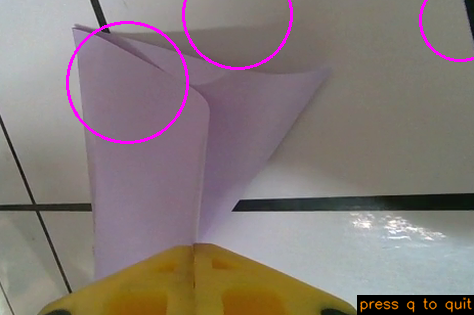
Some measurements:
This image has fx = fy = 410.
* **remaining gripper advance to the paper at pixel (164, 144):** 2 in
